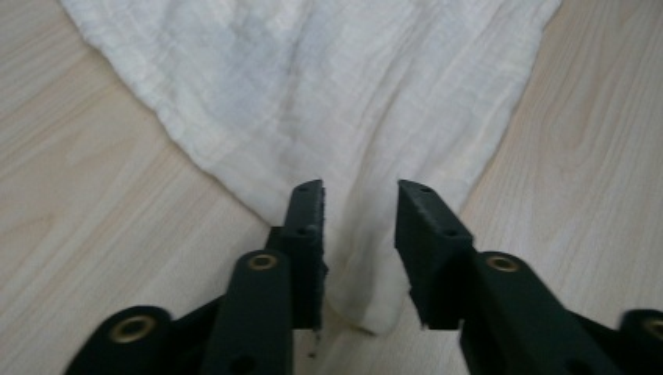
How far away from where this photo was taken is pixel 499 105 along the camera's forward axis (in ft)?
0.544

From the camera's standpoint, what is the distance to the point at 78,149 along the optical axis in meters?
0.143

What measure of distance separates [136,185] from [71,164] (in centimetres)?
3.0

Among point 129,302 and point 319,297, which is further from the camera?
point 129,302

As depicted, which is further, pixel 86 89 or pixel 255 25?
pixel 255 25

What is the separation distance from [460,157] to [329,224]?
6.8 centimetres

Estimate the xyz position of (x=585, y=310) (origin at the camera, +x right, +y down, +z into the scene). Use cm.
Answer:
(9.7, 4.7, 12.8)

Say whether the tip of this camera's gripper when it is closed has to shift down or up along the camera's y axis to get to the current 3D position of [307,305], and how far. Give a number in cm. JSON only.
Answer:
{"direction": "down", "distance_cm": 2.0}

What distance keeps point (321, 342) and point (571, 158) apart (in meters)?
0.139

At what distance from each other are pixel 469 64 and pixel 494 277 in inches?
5.68

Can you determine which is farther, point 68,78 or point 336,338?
point 68,78

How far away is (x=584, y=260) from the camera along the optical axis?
0.445 feet

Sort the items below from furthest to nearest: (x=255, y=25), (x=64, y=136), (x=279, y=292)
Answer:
1. (x=255, y=25)
2. (x=64, y=136)
3. (x=279, y=292)

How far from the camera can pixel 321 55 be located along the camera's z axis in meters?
0.172

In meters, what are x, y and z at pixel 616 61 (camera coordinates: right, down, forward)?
(0.157, -0.069, 0.184)

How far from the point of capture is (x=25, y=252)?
0.409 feet

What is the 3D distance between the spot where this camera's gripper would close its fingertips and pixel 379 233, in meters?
0.027

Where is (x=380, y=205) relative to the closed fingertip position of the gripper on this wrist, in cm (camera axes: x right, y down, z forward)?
(1.0, 0.1, 2.8)

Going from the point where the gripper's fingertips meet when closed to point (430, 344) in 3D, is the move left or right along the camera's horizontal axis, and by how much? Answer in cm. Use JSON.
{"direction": "right", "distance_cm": 2.5}

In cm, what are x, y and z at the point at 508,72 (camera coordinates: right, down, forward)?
(9.3, -6.0, 17.5)

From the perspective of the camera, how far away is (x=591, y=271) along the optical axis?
0.134m

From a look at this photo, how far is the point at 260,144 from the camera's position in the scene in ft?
0.489

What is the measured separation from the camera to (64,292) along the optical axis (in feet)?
0.393

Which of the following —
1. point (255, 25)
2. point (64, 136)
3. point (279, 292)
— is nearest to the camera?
point (279, 292)

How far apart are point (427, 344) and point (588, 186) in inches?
4.07

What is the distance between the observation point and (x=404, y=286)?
0.128 m
